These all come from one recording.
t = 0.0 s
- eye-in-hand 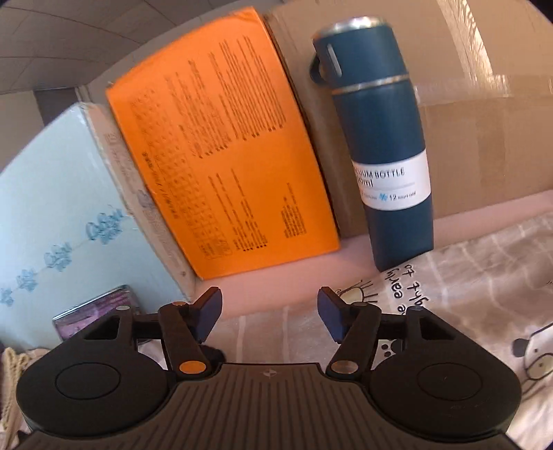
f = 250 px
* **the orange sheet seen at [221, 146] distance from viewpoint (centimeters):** 25.5
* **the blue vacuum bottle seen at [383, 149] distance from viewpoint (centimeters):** 16.7
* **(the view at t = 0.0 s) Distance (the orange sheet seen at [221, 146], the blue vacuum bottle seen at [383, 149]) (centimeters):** 16.0
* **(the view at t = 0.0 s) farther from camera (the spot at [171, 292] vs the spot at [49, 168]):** spot at [171, 292]
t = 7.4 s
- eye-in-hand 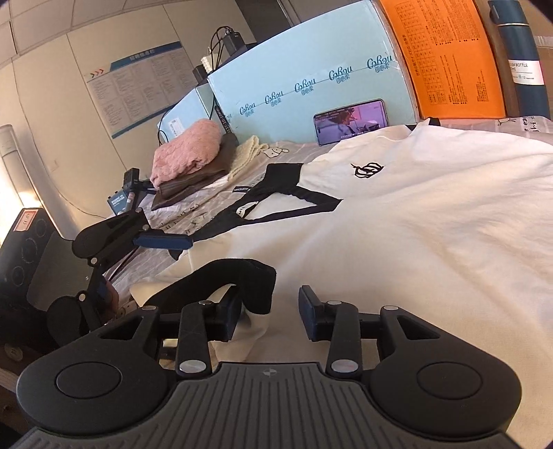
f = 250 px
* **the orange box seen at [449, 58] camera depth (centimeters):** 31.5
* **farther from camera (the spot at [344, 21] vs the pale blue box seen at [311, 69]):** pale blue box seen at [311, 69]
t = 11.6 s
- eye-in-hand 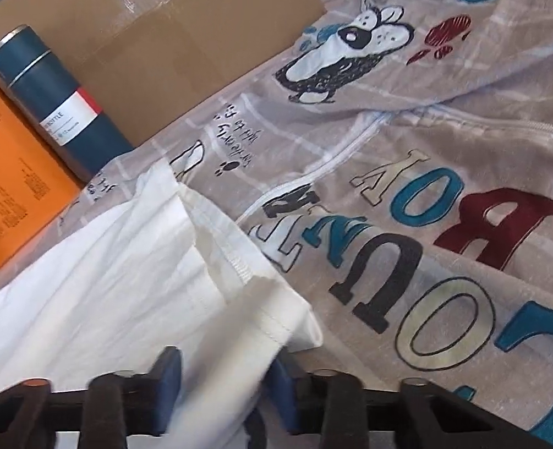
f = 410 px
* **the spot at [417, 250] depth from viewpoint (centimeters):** 15.2
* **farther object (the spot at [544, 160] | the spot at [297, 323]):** spot at [544, 160]
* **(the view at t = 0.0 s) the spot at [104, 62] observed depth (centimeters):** 260.4
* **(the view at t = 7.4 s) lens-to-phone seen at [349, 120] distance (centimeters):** 48.0
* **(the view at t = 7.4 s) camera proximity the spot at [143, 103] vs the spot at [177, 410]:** spot at [177, 410]
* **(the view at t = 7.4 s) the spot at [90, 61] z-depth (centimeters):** 167.4
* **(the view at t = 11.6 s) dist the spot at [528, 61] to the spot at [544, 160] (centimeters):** 7.5
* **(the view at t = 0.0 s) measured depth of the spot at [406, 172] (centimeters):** 17.0
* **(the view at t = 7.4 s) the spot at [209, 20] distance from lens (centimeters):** 238.8
